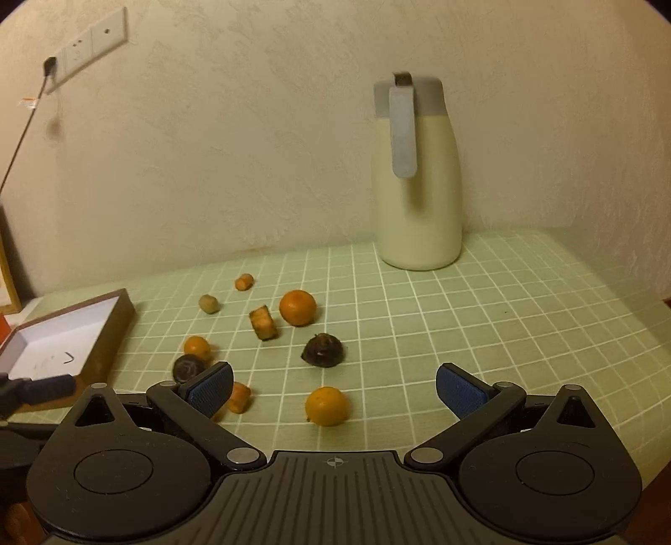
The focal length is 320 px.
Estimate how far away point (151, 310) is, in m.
0.446
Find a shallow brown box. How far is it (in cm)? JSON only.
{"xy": [78, 339], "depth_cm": 39.6}
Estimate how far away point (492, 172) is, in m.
0.486
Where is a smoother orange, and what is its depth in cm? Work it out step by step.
Location: (297, 305)
Edges: (280, 302), (315, 313)
Span in the image = √((315 − 280)² + (313 − 302)²) = 37 px
Actual span ≈ 4.2 cm
Depth = focal length × actual span ÷ span in the image = 320 × 4.2 ÷ 37 = 36.3 cm
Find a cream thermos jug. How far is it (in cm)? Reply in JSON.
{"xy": [415, 159], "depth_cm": 31.4}
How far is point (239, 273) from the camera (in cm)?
50.5
